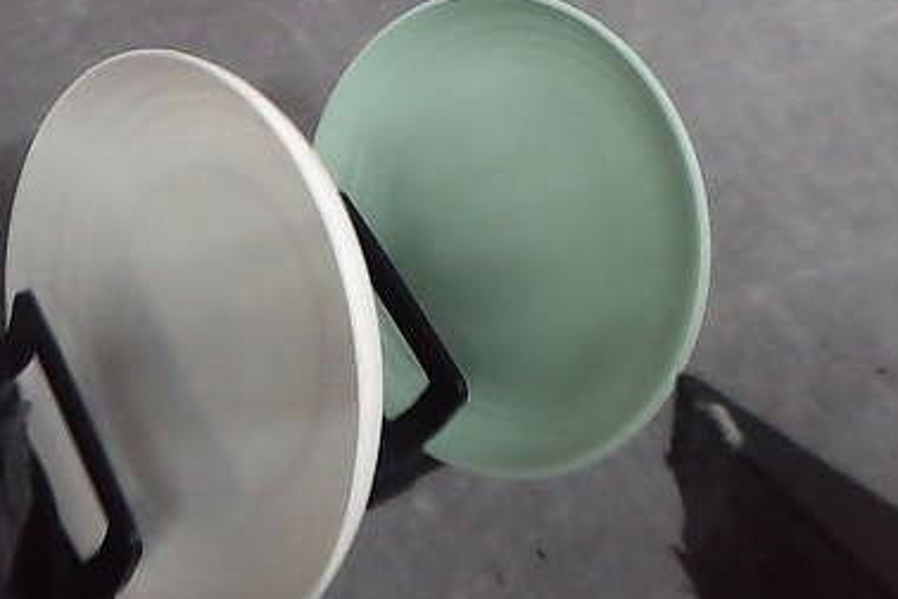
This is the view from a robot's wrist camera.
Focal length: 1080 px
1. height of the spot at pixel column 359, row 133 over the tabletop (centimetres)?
Approx. 7.0 cm.
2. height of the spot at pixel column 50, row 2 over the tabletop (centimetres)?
Approx. 0.0 cm.
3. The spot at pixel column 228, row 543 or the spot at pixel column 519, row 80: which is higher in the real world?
The spot at pixel column 519, row 80.
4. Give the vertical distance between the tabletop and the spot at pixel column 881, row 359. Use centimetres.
Approx. 0.0 cm.
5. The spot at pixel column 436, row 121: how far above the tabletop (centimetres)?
Approx. 9.7 cm.
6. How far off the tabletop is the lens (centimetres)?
Approx. 44.4 cm.
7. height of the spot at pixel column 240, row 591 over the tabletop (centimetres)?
Approx. 7.4 cm.
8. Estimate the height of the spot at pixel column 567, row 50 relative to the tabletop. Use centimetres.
Approx. 16.8 cm.
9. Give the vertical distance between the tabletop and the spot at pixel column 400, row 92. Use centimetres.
Approx. 9.7 cm.
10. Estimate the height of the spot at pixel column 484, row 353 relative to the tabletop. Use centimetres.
Approx. 5.3 cm.
